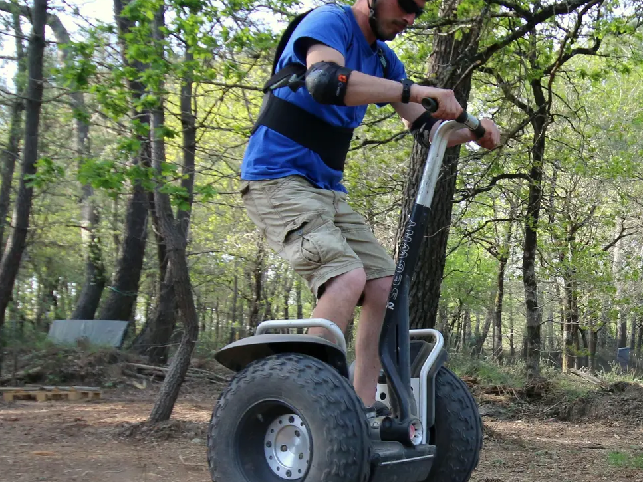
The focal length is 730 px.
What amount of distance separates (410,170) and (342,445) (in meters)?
4.99

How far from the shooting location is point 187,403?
11831 millimetres

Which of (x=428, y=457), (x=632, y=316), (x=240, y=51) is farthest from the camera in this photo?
(x=632, y=316)

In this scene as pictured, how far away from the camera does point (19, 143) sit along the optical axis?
617 inches

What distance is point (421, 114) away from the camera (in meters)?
2.86

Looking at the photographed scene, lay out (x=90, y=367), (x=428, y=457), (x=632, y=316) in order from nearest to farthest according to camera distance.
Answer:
(x=428, y=457), (x=90, y=367), (x=632, y=316)

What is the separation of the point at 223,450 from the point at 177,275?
540cm

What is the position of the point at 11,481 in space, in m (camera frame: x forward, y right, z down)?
(6.00, -2.28, 1.80)

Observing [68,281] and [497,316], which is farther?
[68,281]

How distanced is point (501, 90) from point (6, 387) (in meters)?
9.09

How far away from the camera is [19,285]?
25.9 meters

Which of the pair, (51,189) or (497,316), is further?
(497,316)

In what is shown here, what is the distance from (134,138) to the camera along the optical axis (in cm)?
649

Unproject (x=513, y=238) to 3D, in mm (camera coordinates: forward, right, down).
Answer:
(17824, 4802, -63)

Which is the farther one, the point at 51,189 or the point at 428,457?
the point at 51,189

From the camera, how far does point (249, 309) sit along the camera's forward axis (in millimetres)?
32441

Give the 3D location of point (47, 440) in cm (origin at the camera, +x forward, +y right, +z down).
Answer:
(813, -275, 204)

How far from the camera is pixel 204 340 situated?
76.6 feet

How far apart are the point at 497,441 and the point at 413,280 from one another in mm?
2767

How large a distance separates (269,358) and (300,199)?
59 centimetres

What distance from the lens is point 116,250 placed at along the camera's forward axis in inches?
888

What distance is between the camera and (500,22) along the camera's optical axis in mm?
7079

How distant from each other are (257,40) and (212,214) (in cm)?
1634
